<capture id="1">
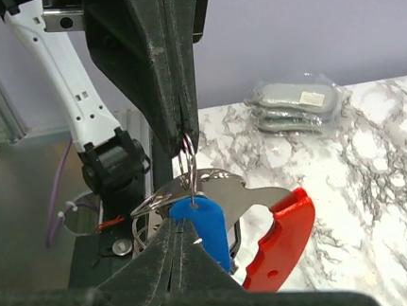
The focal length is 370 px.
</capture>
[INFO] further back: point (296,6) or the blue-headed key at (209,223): point (296,6)
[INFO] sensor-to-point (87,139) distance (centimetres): 50
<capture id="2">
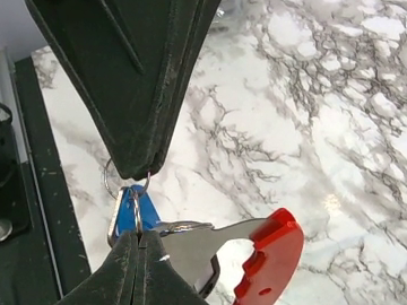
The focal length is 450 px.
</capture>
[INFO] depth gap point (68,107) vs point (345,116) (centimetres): 8
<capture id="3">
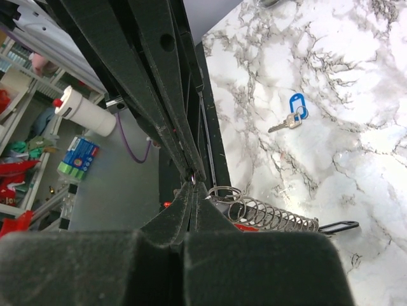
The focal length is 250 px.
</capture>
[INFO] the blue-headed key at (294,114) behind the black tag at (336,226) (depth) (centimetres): 10
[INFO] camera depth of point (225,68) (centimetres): 54
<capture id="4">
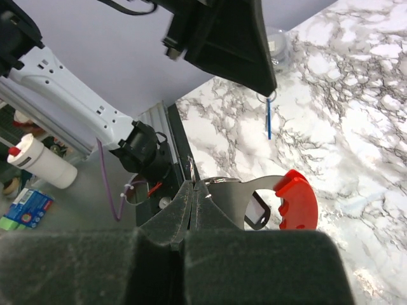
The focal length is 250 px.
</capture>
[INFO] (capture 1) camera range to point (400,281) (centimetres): 47
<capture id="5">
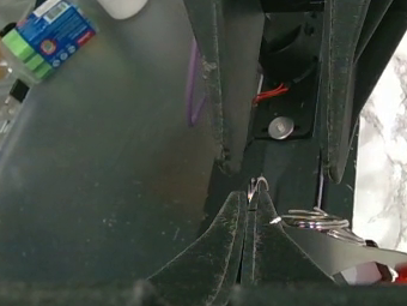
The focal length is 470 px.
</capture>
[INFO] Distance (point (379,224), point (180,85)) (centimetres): 34
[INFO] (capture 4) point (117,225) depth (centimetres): 56
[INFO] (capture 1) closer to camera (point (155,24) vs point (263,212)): point (155,24)
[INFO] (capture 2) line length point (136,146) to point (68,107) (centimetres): 49
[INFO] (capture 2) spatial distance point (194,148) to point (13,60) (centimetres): 42
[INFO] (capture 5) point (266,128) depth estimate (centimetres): 53
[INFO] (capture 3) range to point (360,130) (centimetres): 30
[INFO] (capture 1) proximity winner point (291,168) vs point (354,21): point (291,168)
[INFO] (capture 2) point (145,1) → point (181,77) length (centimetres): 3
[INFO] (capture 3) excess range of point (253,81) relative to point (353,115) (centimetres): 15
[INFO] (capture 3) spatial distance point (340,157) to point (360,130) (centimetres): 4
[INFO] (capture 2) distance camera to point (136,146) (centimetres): 15
